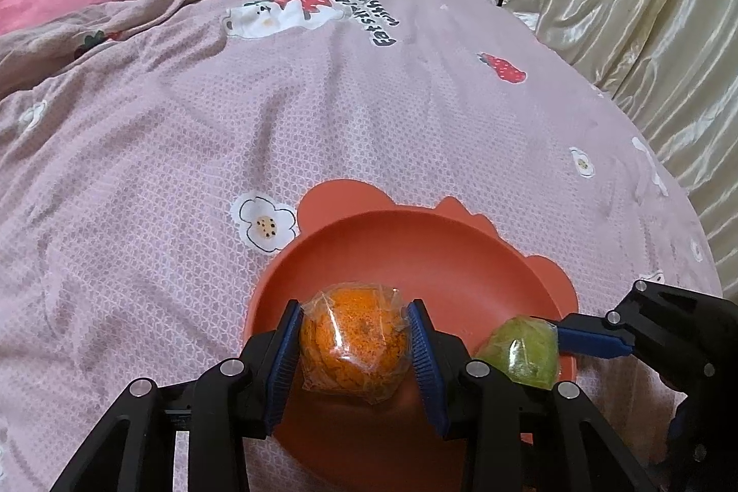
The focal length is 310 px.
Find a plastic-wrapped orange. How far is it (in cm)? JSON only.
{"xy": [355, 346], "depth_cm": 9.4}
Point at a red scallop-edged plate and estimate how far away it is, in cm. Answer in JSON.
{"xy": [445, 254], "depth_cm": 15.3}
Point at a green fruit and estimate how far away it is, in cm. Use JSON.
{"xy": [522, 349], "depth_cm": 10.1}
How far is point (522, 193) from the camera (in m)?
0.191
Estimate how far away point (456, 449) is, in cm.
10.9
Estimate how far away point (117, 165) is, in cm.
14.5
